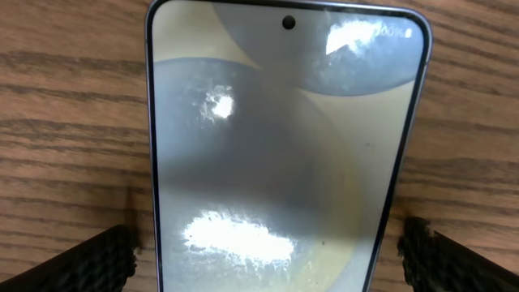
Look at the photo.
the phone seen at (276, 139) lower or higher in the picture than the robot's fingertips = Higher
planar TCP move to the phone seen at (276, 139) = Right: 0.6 cm, then up: 3.9 cm
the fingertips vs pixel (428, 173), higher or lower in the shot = Lower
